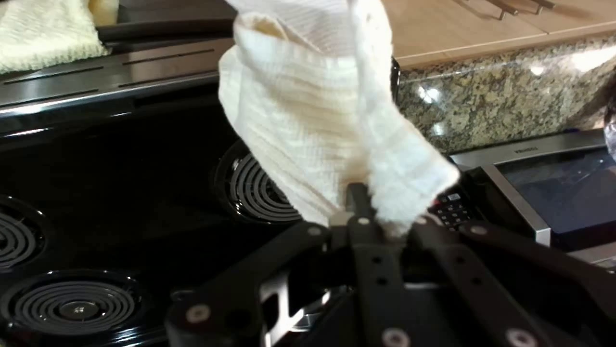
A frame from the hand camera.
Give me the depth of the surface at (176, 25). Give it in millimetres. It's about 435 mm away.
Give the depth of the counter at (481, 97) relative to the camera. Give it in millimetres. The depth is 623 mm.
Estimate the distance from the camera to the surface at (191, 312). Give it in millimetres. I'd estimate 85 mm.
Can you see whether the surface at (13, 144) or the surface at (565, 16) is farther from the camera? The surface at (565, 16) is farther.
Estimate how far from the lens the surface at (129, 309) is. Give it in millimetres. Around 658 mm.
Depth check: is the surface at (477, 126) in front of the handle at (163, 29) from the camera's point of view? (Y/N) N.
